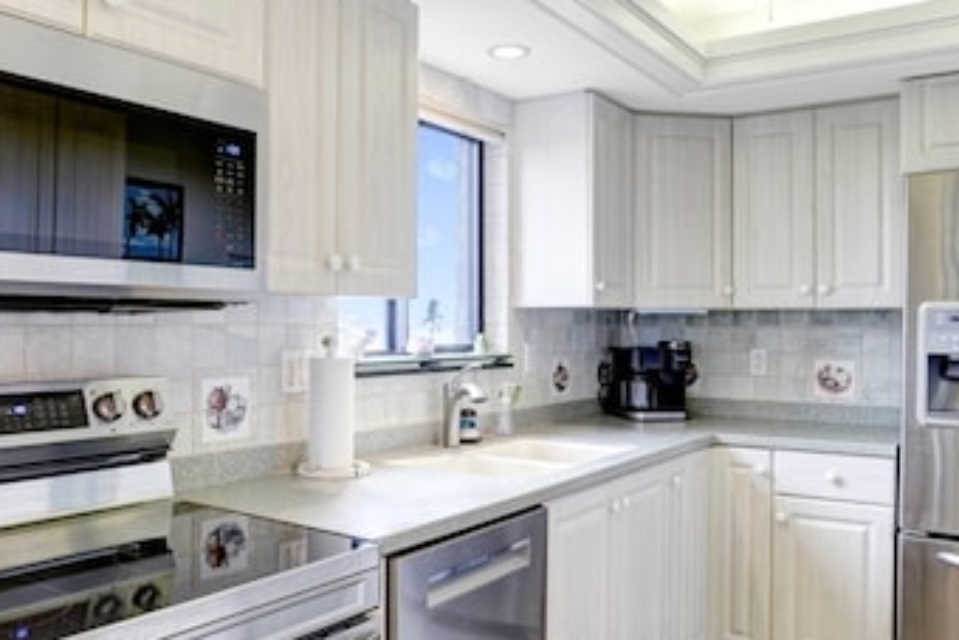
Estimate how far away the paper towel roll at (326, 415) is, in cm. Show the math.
Edge pixels: (330, 354), (329, 476)
True span ≈ 30.7 cm
Apparent span = sqrt((330 - 329)^2 + (476 - 354)^2) = 122 px
Focal length ≈ 870 px
Distance = focal length * true span / apparent span = 870 * 30.7 / 122 = 218.9 cm
